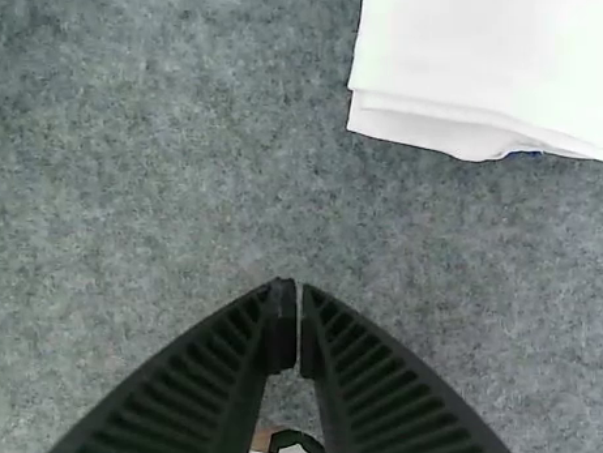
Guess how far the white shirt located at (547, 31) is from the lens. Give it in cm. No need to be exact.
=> Roughly 20 cm
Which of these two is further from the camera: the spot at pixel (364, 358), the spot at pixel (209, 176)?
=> The spot at pixel (209, 176)
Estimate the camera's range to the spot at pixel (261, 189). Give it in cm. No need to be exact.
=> Roughly 25 cm
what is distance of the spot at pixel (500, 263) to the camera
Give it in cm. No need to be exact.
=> Roughly 25 cm
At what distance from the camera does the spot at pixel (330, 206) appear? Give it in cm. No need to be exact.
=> Roughly 25 cm
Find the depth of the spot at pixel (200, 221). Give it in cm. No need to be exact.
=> Roughly 25 cm
